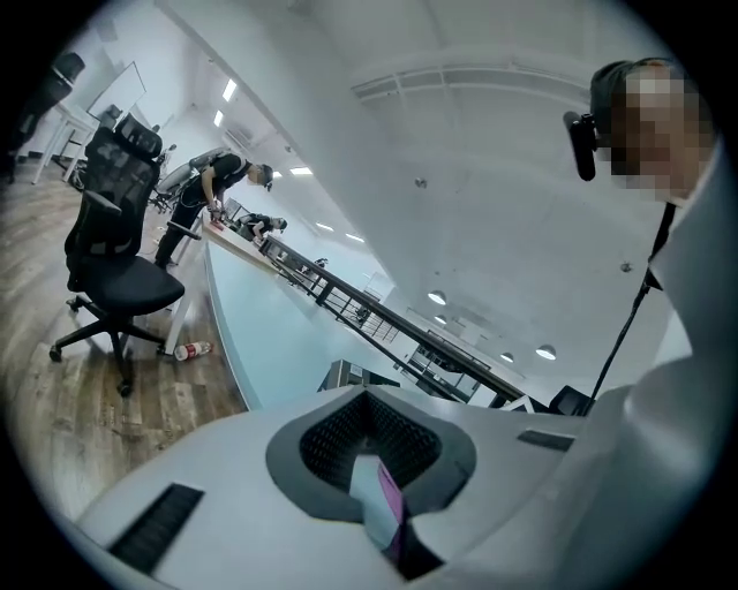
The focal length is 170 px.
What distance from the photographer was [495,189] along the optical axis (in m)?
2.20

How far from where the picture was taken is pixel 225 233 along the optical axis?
1.33m

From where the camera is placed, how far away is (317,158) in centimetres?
210.8

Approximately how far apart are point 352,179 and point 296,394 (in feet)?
10.76

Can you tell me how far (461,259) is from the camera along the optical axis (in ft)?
12.96

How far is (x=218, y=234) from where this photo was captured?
108.0cm

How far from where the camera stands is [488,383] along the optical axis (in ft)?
2.54

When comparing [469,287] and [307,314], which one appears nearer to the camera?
[307,314]

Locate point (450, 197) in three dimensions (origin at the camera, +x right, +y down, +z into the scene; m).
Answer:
(1.525, -1.846, 2.849)

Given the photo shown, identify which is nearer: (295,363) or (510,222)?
(295,363)

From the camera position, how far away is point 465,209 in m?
2.86

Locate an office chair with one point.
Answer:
[114,265]

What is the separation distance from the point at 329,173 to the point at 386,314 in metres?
2.52

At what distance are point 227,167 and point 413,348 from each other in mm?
8175

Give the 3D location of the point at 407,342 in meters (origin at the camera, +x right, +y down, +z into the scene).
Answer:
(1.767, 2.193, 7.747)

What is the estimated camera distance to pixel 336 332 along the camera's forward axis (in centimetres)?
88.4

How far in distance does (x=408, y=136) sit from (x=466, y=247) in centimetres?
254.7

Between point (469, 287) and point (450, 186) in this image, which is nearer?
point (450, 186)
